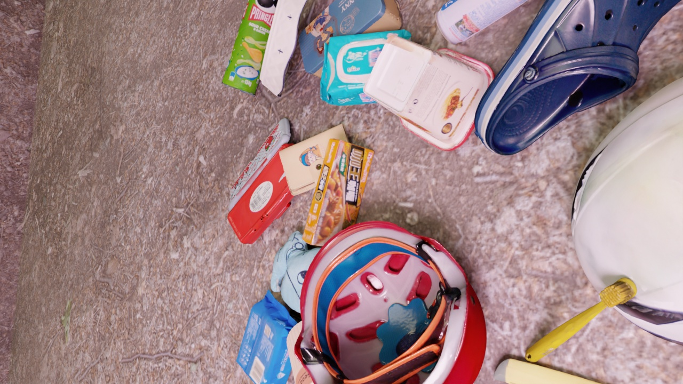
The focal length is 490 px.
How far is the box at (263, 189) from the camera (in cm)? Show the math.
Opposite edges: (286, 118), (244, 243)
True size across the line of sight ≈ 23.6 cm
Apparent size = √((286 - 244)² + (243 - 118)²) = 132 px
Distance from the camera = focal length · true size / apparent size = 490 · 23.6 / 132 = 87.6 cm
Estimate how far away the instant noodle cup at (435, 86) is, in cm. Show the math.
Opposite edges: (366, 81), (474, 125)
True size across the line of sight ≈ 14.2 cm
Apparent size = √((474 - 366)² + (125 - 81)²) = 117 px
Distance from the camera = focal length · true size / apparent size = 490 · 14.2 / 117 = 59.5 cm
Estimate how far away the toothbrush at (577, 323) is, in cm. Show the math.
Opposite edges: (525, 356), (634, 283)
True size across the line of sight ≈ 11.8 cm
Apparent size = √((634 - 525)² + (356 - 283)²) = 131 px
Distance from the camera = focal length · true size / apparent size = 490 · 11.8 / 131 = 44.1 cm
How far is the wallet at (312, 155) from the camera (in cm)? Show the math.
Opposite edges: (283, 169), (347, 140)
True size across the line of sight ≈ 11.1 cm
Apparent size = √((347 - 283)² + (169 - 140)²) = 70 px
Distance from the camera = focal length · true size / apparent size = 490 · 11.1 / 70 = 77.7 cm
